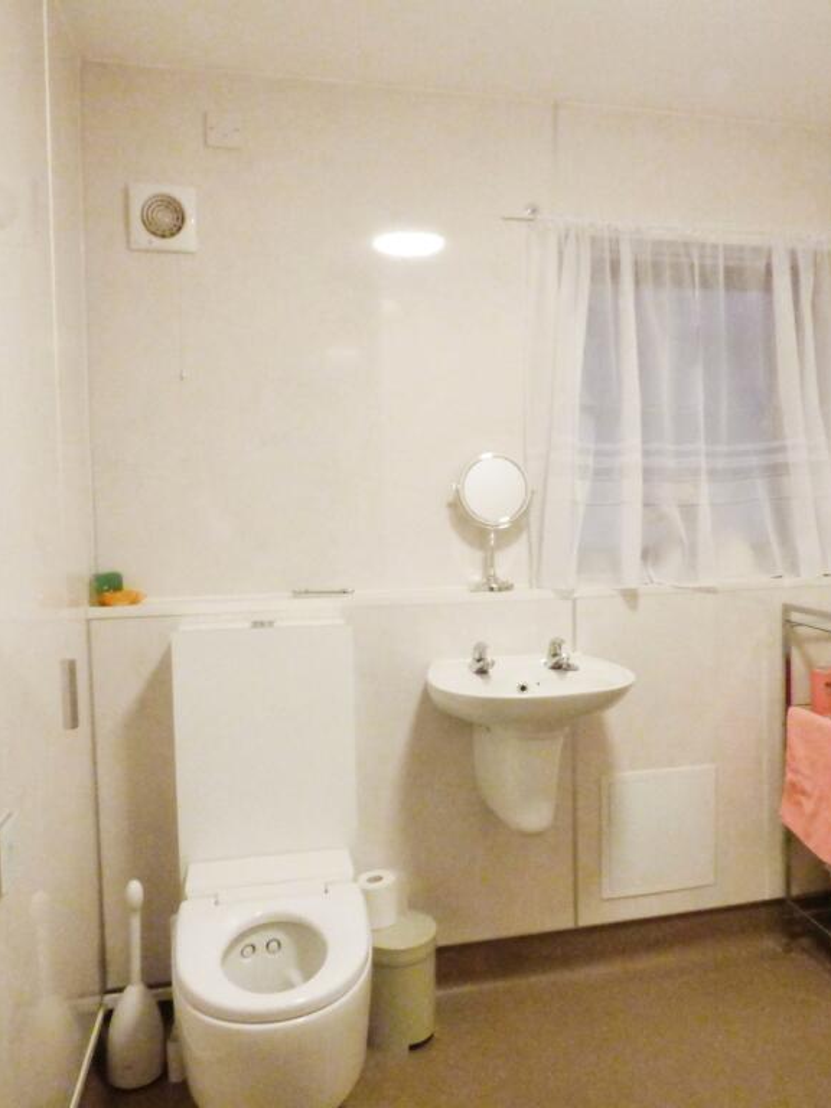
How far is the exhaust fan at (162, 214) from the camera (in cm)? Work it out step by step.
Edges: (126, 218), (197, 218)
Physical span ≈ 17.3 cm
Span in the image = 197 - 126 = 71 px
Focal length ≈ 850 px
Distance from the camera = focal length × physical span / span in the image = 850 × 17.3 / 71 = 207.1 cm
